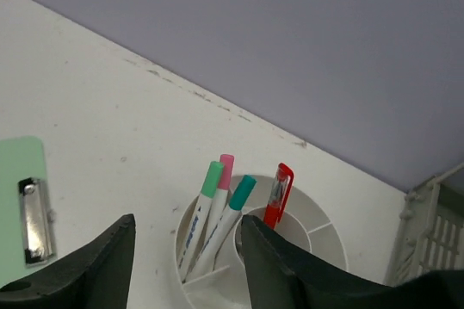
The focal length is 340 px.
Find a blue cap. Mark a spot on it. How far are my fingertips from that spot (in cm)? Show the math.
Where the fingertips would meet: pixel (188, 224), depth ~ 14.9 cm
Blue cap: pixel (244, 188), depth ~ 28.3 cm
Ahead = object depth - fingertip depth = 28.3 - 14.9 = 13.4 cm
Right of the fingertips ~ 4.5 cm
Down from the fingertips ~ -0.9 cm
Distance = sqrt(ahead**2 + right**2 + down**2) = sqrt(13.4**2 + 4.5**2 + (-0.9)**2) = 14.2 cm
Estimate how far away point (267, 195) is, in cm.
30.9
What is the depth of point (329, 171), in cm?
44.5
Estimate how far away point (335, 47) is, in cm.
34.8
